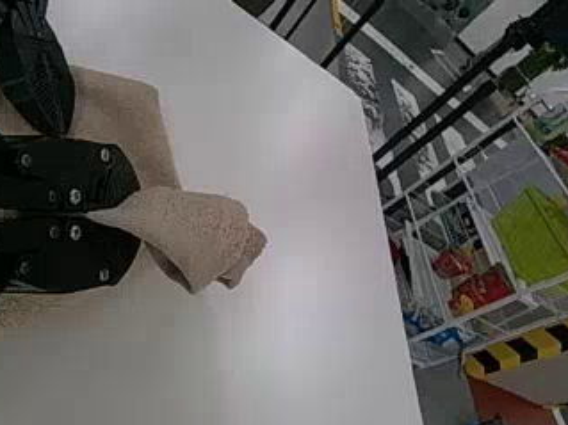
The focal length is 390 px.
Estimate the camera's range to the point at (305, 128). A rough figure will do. Somewhere near 64 centimeters.
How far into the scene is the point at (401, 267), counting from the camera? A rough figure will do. Maybe 204 centimeters.
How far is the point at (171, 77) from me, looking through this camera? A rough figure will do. Somewhere near 50 centimeters.
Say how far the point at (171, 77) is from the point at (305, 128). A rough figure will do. Somewhere around 24 centimeters.
